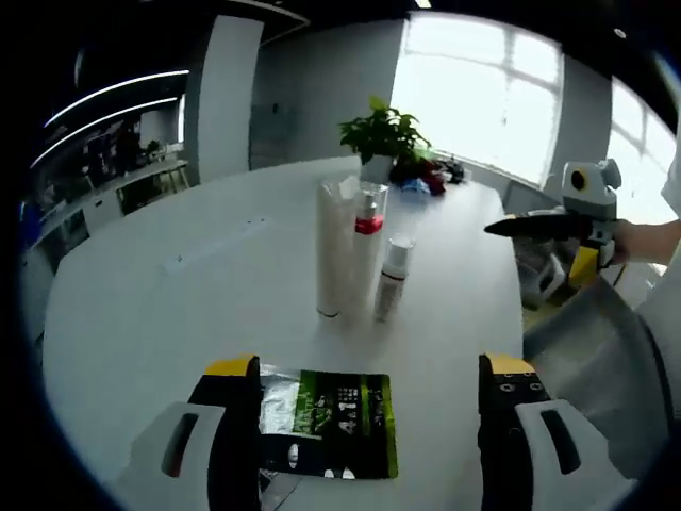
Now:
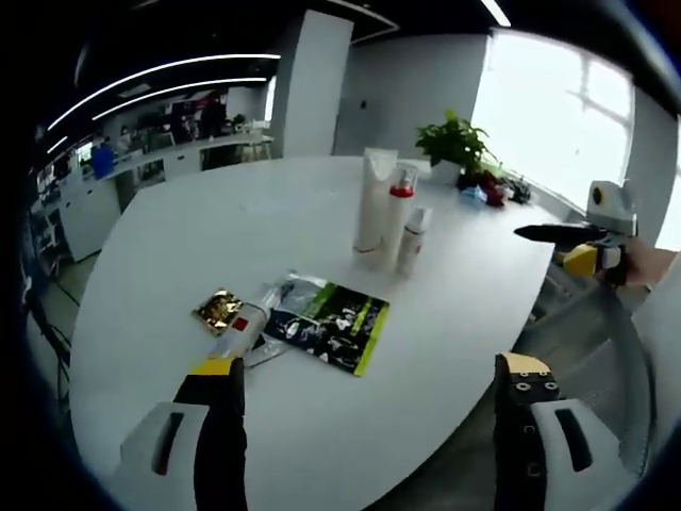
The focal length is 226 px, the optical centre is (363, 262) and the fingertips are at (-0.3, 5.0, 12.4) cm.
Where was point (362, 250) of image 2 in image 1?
[331, 314]
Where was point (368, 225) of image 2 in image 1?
[334, 279]
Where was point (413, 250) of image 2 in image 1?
[396, 298]
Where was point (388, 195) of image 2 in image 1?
[355, 232]
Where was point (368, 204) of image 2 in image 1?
[332, 253]
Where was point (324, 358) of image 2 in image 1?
[347, 476]
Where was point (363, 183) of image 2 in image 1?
[319, 221]
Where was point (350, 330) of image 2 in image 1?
[361, 430]
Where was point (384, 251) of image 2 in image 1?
[354, 300]
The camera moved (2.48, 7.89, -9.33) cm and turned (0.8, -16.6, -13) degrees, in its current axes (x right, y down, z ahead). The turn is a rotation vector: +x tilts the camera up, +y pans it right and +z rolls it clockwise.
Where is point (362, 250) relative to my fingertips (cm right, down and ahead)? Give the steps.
In image 1: (331, 314)
Lens distortion: small
Without the rotation = (331, 314) rotated by (-0.8, 16.6, 13) degrees = (385, 316)
Disparity in y = 316 − 250 = 66 px
Pixels from centre = 316 − 262 = 54 px
Depth = (focal length × move down − pixels from centre × move ahead) / disparity = (226 × 7.89 − 54 × (-9.33)) / 66 = (1783.14 − (-503.82)) / 66 = 2286.96 / 66 = 34.7 cm
Right of the camera = (x − centre x) × depth / focal length = (362 − 363) × 34.7 / 226 = -0.2 cm
Down from the camera = (y − centre y) × depth / focal length = (250 − 262) × 34.7 / 226 = -1.8 cm
From the fingertips = (right, down, depth) − fingertips = (-0.2, -1.8, 34.7) − (-0.3, 5.0, 12.4) = (0.1, -6.8, 22.3) cm
Between the fingers? no
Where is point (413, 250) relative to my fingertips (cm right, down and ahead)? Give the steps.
In image 1: (396, 298)
Lens distortion: small
Without the rotation = (396, 298) rotated by (-0.8, 16.6, 13) degrees = (457, 319)
Disparity in y = 319 − 250 = 69 px
Pixels from centre = 319 − 262 = 57 px
Depth = (focal length × move down − pixels from centre × move ahead) / disparity = (226 × 7.89 − 57 × (-9.33)) / 69 = (1783.14 − (-531.81)) / 69 = 2314.95 / 69 = 33.5 cm
Right of the camera ≈ 7.6 cm
Down from the camera ≈ -1.7 cm
From the fingertips = (right, down, depth) − fingertips = (7.6, -1.7, 33.5) − (-0.3, 5.0, 12.4) = (7.9, -6.7, 21.1) cm
Between the fingers? no
